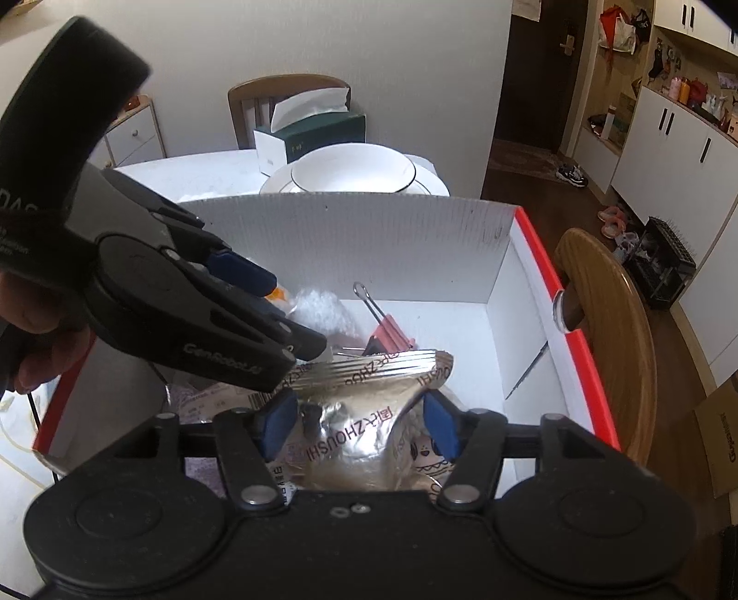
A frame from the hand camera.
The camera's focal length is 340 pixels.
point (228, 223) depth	0.25 m
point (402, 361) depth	0.15 m
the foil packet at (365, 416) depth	0.13 m
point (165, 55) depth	0.83 m
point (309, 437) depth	0.13 m
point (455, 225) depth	0.25 m
